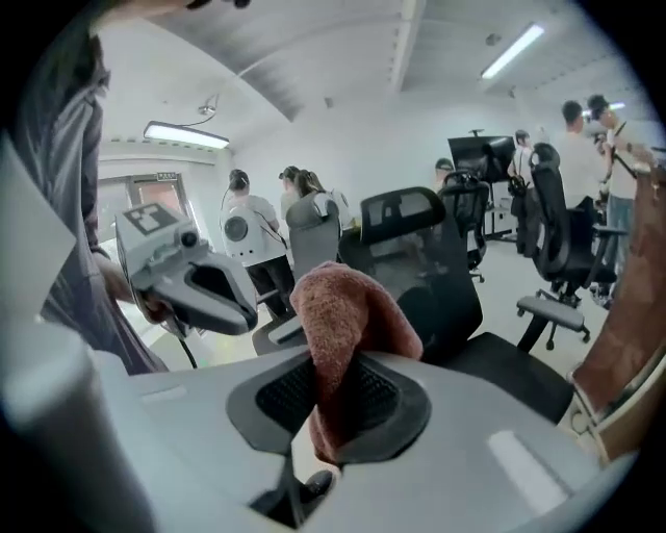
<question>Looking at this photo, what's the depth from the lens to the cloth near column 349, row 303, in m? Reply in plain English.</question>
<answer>Its depth is about 0.10 meters.</answer>
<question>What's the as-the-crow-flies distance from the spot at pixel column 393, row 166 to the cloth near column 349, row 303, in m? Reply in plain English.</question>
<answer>Straight line: 2.69 meters.</answer>
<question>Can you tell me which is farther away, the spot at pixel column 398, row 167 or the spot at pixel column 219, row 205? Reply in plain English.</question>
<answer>It's the spot at pixel column 219, row 205.</answer>
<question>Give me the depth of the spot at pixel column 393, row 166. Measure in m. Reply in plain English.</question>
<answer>It's roughly 2.08 meters from the lens.</answer>
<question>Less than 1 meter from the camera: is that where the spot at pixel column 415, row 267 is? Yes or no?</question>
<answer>Yes</answer>
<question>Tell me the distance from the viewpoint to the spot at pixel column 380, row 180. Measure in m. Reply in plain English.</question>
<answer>2.19 meters from the camera.</answer>
